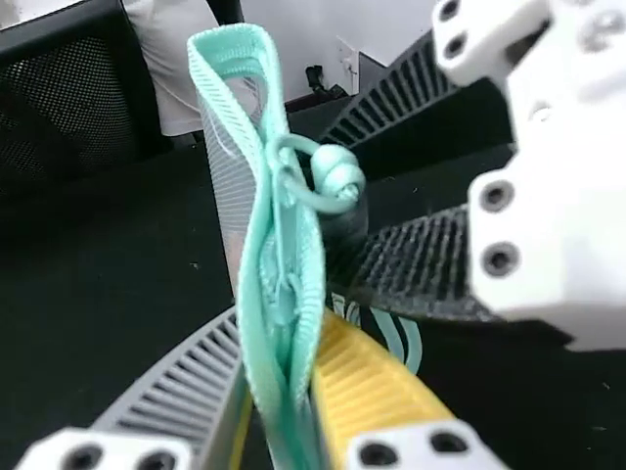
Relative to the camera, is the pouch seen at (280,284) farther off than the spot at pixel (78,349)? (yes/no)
No.
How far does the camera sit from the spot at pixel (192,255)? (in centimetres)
Estimated at 37.6 centimetres.
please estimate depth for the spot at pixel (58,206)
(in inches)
Somewhere near 17.6 inches.
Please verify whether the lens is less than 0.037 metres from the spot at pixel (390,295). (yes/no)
No.
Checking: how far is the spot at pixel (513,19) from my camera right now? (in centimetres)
8.0 centimetres.
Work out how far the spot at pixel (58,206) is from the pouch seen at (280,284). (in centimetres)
Roughly 42.3 centimetres.
